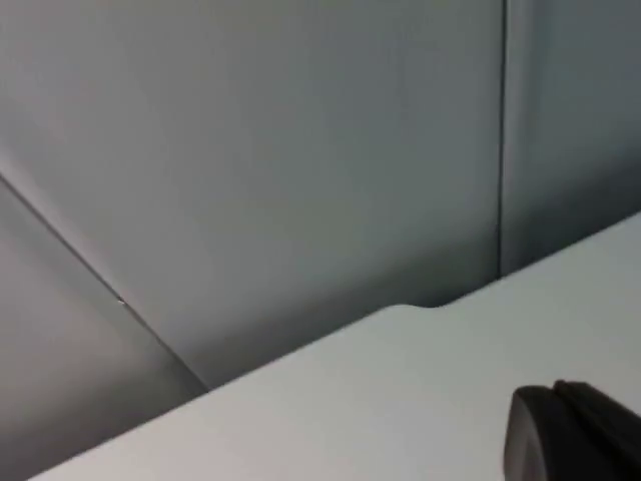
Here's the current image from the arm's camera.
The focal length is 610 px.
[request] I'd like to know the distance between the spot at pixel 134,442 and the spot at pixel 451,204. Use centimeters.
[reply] 42.1 centimeters
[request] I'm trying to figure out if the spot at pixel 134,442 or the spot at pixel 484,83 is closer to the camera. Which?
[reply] the spot at pixel 484,83
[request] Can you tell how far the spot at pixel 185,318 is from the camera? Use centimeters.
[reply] 64.2 centimeters
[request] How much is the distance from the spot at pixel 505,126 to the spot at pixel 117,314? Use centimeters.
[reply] 42.0 centimeters
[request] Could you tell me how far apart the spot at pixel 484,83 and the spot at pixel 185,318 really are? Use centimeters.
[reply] 37.2 centimeters
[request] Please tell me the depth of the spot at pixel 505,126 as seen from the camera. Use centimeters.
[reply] 60.4 centimeters
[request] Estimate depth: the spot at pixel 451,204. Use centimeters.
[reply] 66.4 centimeters
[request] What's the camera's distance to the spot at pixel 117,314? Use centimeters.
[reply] 60.2 centimeters
